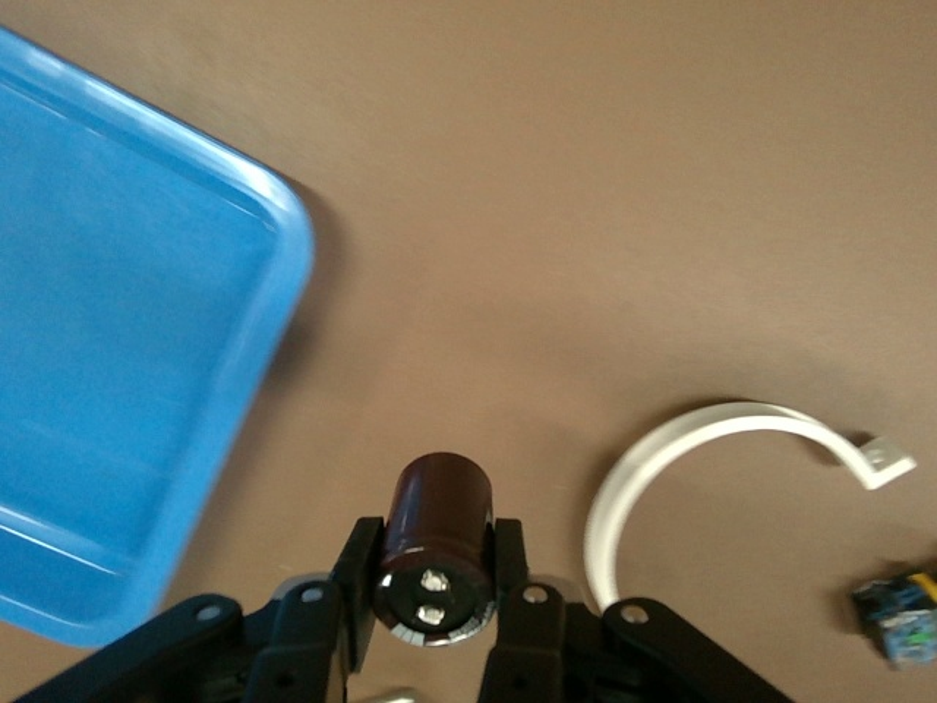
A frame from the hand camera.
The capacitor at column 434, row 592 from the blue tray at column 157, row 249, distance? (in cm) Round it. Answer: 23 centimetres.
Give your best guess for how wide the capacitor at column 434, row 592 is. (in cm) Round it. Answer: 3 centimetres.
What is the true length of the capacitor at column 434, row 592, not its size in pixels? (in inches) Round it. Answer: 2 inches.
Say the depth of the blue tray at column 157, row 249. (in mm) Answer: 278 millimetres.
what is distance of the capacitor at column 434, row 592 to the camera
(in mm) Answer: 136 millimetres.
